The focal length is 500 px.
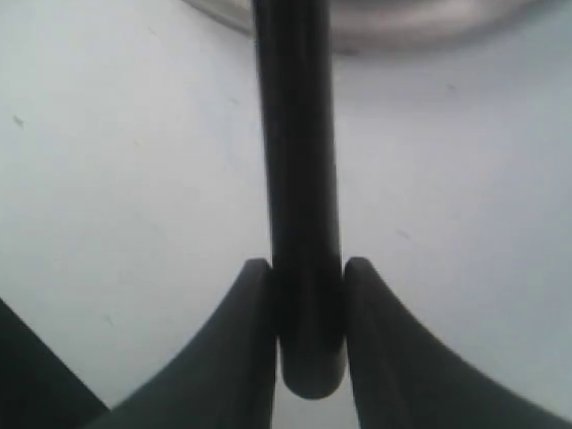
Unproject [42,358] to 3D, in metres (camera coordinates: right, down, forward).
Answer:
(-0.133, 0.078, 0.287)

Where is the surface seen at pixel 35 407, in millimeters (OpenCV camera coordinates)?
(-139, 106, 293)

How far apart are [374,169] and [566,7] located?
0.110 meters

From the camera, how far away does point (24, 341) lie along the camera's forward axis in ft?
0.940

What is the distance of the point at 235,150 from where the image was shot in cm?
25.0

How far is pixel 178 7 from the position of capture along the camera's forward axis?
0.796 feet

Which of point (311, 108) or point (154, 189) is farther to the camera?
point (154, 189)

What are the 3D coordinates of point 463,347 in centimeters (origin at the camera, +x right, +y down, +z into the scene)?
(8.9, 6.7, 25.8)

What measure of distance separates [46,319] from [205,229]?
4.02 inches

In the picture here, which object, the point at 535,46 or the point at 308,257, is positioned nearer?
the point at 308,257

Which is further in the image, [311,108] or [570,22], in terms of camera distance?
[570,22]

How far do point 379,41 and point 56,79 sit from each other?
6.39 inches

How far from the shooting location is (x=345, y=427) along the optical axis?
268mm

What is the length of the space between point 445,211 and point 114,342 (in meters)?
0.187

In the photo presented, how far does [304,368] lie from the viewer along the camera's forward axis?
119mm

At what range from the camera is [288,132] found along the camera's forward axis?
0.107 m

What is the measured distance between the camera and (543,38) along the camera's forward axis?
0.719ft

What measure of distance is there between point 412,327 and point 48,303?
0.802 feet

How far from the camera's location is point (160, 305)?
27.2cm

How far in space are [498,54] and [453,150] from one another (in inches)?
1.85

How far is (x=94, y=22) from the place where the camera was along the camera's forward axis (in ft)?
0.819
